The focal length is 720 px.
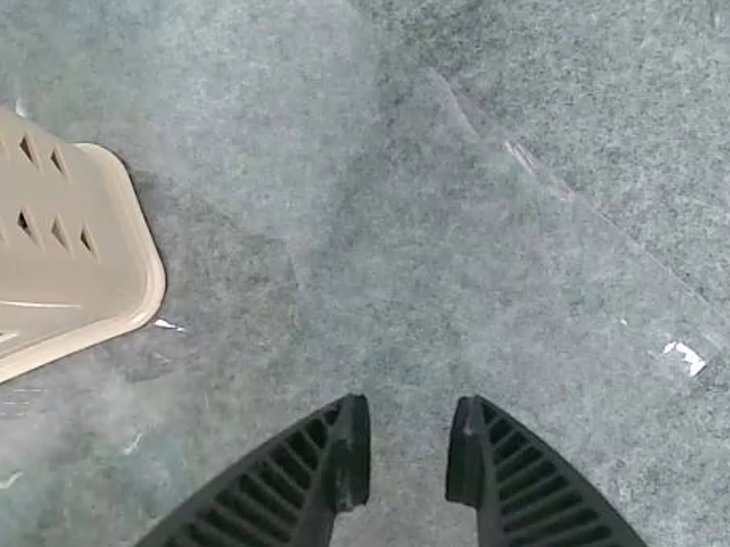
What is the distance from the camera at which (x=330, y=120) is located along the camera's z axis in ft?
0.924

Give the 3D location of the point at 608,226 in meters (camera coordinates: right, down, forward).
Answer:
(0.091, -0.018, 0.264)

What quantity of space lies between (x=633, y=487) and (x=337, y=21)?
8.24 inches

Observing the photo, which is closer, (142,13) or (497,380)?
(497,380)

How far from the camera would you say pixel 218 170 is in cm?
28.5

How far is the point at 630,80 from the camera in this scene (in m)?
0.268

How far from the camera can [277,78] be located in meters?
0.286

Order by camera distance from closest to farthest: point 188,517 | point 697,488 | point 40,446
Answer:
point 188,517 → point 697,488 → point 40,446

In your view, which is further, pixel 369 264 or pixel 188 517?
pixel 369 264

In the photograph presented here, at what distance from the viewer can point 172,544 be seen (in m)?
0.093

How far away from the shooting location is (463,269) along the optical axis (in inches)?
10.62

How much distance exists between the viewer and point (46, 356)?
10.98 inches

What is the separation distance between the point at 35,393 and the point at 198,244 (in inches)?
3.30

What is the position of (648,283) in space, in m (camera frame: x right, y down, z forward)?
(0.105, 0.004, 0.260)

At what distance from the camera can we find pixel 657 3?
27.0 centimetres

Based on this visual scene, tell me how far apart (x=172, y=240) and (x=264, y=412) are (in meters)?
0.075

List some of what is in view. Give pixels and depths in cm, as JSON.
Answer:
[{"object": "basket", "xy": [13, 239], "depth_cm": 19.5}]

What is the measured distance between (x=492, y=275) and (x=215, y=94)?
12.8 cm
